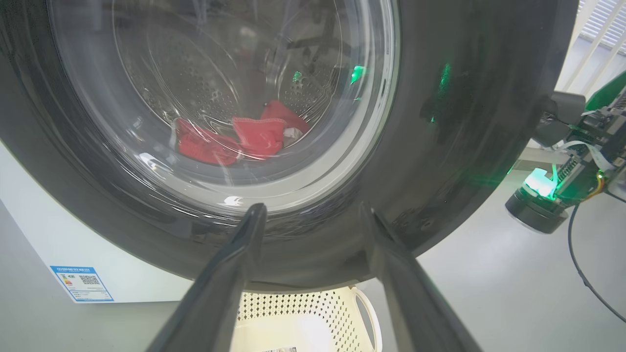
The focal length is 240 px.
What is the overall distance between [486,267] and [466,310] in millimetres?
201

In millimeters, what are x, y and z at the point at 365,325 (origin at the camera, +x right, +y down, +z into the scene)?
(87, 253, 385)

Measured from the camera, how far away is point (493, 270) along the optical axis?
0.693 m

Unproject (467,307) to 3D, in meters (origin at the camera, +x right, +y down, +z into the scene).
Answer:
(0.383, 0.339, 0.573)

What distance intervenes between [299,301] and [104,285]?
1.145 ft

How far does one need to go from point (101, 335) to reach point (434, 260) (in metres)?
0.785

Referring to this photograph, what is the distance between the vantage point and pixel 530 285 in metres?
0.664

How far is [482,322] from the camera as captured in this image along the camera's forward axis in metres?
0.544

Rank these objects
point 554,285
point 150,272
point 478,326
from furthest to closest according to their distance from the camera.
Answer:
point 554,285
point 478,326
point 150,272

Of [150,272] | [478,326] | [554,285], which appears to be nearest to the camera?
[150,272]

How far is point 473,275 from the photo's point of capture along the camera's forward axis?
66.2 cm

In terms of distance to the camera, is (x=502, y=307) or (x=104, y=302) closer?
(x=104, y=302)

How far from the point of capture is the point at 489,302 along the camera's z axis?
0.594 metres

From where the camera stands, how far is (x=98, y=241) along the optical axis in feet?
1.106

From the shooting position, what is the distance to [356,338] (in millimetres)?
394

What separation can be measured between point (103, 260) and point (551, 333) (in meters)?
0.972

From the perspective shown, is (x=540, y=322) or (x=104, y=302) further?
(x=540, y=322)

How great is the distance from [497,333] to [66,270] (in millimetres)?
867

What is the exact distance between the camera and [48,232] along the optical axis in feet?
1.033

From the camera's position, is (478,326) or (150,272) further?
(478,326)

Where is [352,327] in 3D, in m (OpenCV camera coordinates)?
(0.071, 0.271, 0.408)

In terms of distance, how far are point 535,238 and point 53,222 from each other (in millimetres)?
1301

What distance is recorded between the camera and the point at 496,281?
25.78 inches
